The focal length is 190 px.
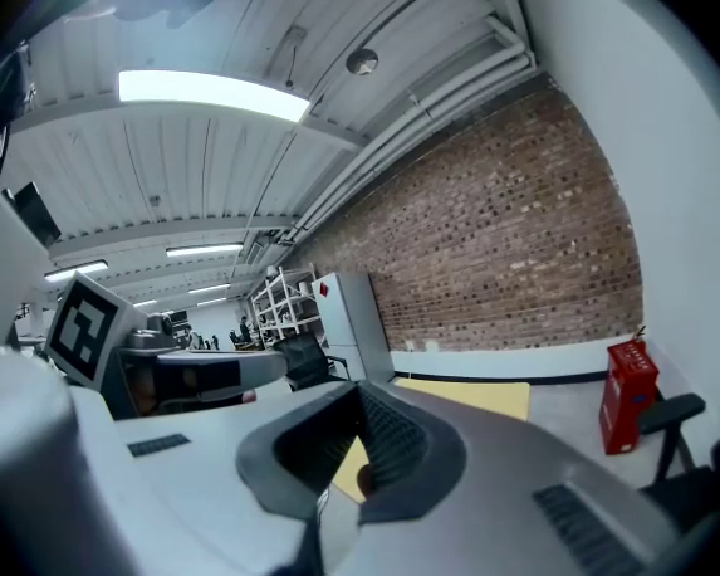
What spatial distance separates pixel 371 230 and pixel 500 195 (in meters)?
1.448

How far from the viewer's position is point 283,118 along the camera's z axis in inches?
38.33

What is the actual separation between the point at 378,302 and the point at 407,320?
1.488 feet

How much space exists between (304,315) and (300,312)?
0.208 meters

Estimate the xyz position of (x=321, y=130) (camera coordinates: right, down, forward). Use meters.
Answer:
(-0.346, -1.396, 1.357)

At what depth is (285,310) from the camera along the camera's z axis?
3.664 metres

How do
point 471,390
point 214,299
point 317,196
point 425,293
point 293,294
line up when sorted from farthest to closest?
1. point 214,299
2. point 293,294
3. point 317,196
4. point 425,293
5. point 471,390

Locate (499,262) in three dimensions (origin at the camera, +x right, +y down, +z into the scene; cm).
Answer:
(116.2, -21.1, 135.4)

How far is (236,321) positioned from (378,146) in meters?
5.382

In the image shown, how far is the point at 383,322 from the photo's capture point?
2.401 metres

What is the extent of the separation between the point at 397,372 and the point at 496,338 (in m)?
1.338

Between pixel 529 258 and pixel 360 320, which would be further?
pixel 360 320

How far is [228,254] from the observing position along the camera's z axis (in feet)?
11.319

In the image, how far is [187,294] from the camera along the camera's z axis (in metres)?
3.752

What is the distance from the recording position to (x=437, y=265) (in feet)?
5.779

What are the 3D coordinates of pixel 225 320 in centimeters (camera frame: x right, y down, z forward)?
(-373.2, 90.3, 456.5)

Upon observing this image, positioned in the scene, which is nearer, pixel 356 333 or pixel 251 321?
pixel 356 333

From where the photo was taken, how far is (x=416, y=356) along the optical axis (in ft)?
6.973

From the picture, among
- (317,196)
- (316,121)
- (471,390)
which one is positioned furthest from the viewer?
(317,196)

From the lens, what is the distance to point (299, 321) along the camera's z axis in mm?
3121

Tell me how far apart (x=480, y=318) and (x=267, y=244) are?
3.417 metres

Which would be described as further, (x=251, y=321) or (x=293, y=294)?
(x=251, y=321)

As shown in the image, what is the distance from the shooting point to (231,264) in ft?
12.051
